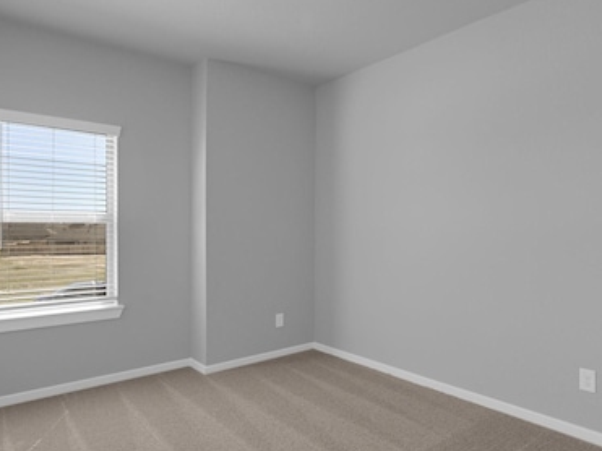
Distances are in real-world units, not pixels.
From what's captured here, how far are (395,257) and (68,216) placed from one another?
2.50m

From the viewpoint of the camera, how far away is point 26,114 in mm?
3307

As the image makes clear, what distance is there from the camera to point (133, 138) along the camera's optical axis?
3.77 m

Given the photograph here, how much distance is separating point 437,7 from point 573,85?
3.15 feet

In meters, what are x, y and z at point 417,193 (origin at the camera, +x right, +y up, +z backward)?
(0.90, 0.24, -3.59)

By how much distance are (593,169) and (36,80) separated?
3.60 m

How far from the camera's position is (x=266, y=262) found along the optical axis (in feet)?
13.9

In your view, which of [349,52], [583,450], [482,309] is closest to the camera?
[583,450]

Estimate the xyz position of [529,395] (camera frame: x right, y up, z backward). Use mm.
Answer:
(1428, -1058, -2831)

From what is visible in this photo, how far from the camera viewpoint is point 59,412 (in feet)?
10.0

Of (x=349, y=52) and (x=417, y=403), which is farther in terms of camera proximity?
(x=349, y=52)

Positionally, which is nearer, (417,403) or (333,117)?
(417,403)

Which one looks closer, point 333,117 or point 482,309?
point 482,309

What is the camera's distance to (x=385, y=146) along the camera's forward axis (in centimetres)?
387

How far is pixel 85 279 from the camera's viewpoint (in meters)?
3.61

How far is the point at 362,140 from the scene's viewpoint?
4.08m

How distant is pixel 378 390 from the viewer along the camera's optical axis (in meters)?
3.40

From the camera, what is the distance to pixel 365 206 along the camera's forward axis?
4.03 m

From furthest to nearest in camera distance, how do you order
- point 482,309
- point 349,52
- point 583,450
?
point 349,52 > point 482,309 > point 583,450

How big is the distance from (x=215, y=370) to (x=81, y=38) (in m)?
2.72

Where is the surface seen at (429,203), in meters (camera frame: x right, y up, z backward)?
(0.97, 0.16, -3.50)

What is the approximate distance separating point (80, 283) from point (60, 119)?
1.20 meters

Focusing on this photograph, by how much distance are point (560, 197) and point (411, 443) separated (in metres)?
1.67
